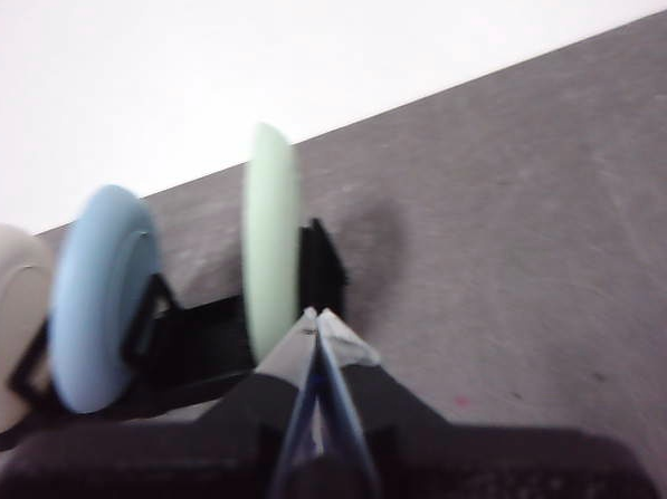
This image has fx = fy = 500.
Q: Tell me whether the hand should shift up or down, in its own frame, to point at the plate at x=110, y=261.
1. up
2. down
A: 2. down
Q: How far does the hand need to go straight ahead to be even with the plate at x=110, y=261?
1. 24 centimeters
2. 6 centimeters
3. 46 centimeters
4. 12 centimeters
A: 1. 24 centimeters
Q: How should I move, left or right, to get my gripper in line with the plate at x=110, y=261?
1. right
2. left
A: 2. left
